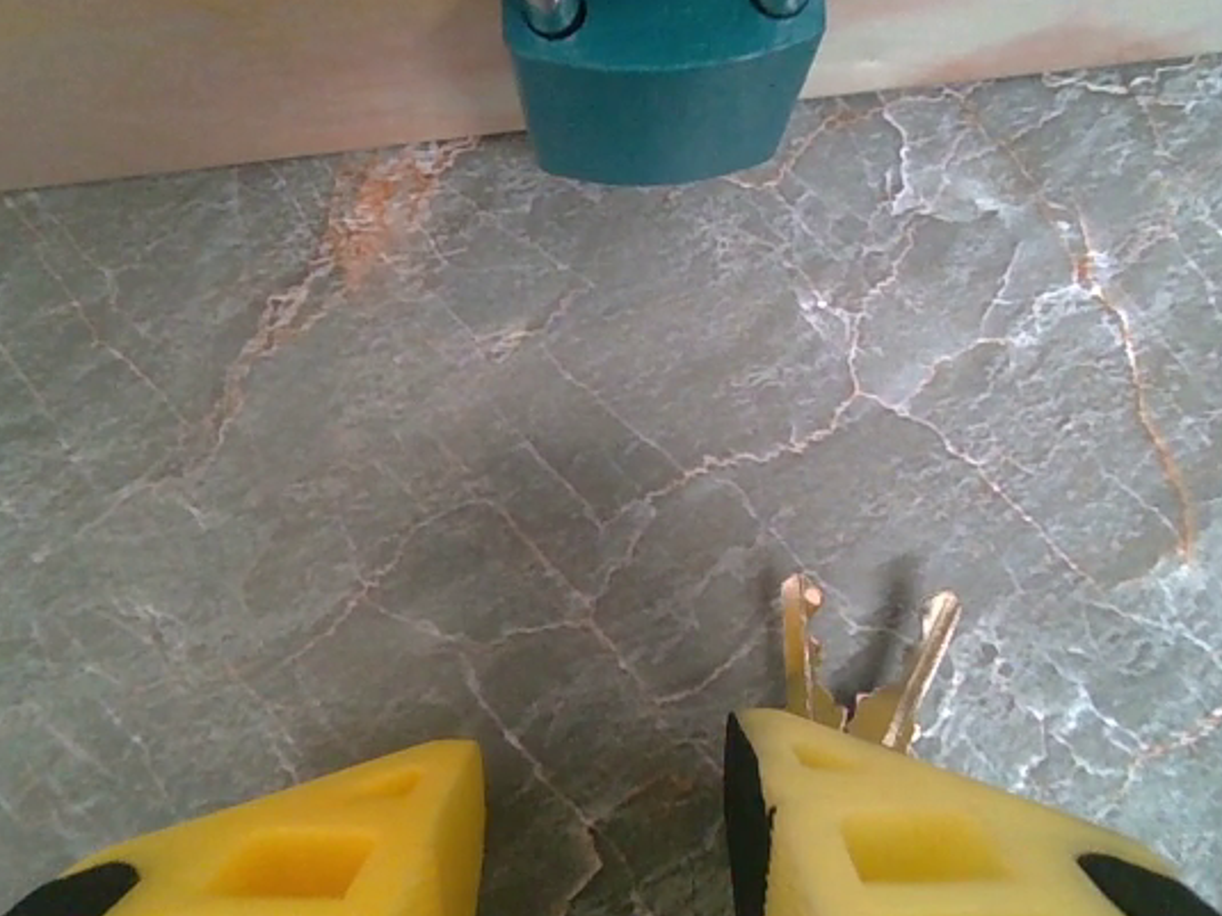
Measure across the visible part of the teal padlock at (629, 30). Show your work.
Physical span ≈ 2.5 cm
Endpoints: (503, 30), (823, 30)
Span in the image = 823 − 503 = 320 px
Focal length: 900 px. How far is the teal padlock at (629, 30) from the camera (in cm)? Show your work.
Depth = focal length × physical span / span in the image = 900 × 2.5 / 320 = 7.0 cm
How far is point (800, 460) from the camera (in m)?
0.10
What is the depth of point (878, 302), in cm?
10.6
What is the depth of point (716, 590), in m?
0.10
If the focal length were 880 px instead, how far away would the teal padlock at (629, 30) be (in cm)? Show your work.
Depth = focal length × physical span / span in the image = 880 × 2.5 / 320 = 6.9 cm
